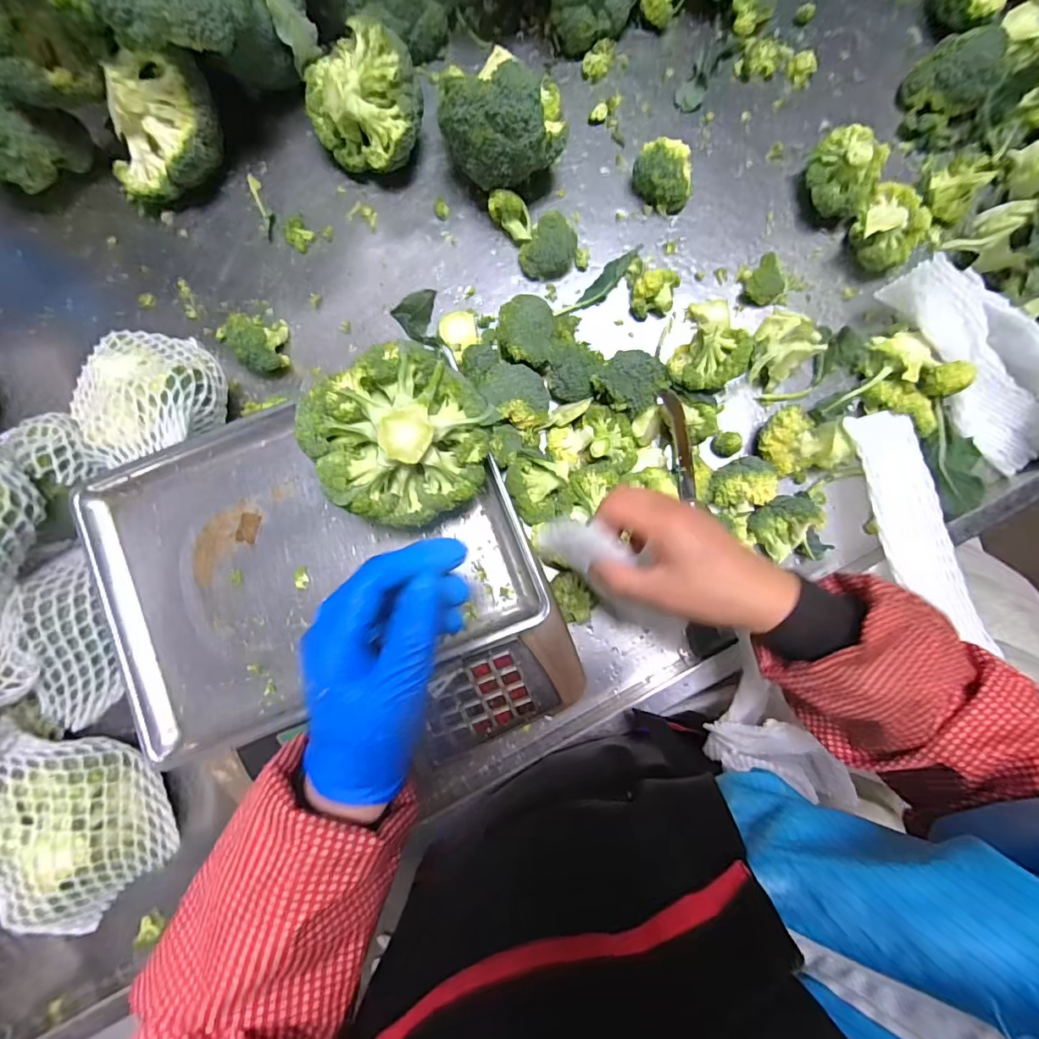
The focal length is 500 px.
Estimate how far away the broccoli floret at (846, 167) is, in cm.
50.3
